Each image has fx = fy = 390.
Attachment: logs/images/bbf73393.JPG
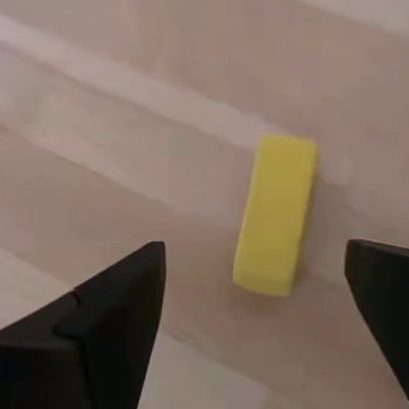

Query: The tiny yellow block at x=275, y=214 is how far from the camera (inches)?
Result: 5.5
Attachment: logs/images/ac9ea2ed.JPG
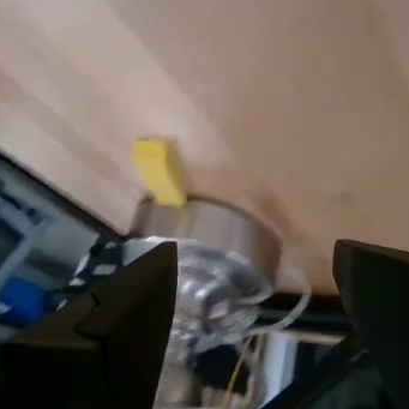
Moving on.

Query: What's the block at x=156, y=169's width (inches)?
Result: 1.1
